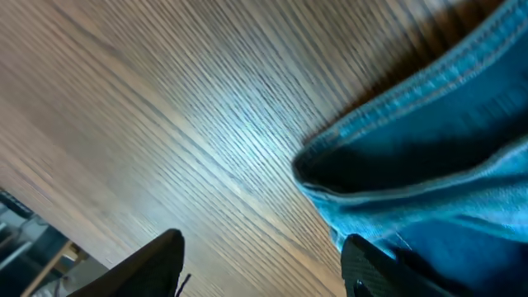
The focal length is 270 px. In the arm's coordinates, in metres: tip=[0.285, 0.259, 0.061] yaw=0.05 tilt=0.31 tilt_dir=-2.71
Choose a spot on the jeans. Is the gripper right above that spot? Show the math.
Jeans: pixel (411, 173)
Spot straight below the gripper: (298, 147)
Offset right in the image ≈ 0.060 m
Offset up in the image ≈ -0.004 m
Image right, in the arm's axes = (cos(yaw), sin(yaw)) = (cos(0.05), sin(0.05)) = (0.999, 0.050)
Image up, in the arm's axes = (-sin(yaw), cos(yaw)) = (-0.050, 0.999)
Move = offset right * image right + offset up * image up = 0.060 * (0.999, 0.050) + (-0.004) * (-0.050, 0.999) = (0.060, -0.001) m
Goal = tip + move = (0.285, 0.259) + (0.060, -0.001) = (0.345, 0.258) m
Length of the move = sqrt(0.060^2 + (-0.001)^2) = 0.060 m
Lined up (within 0.02 m)? 0.060 >= 0.02, so no
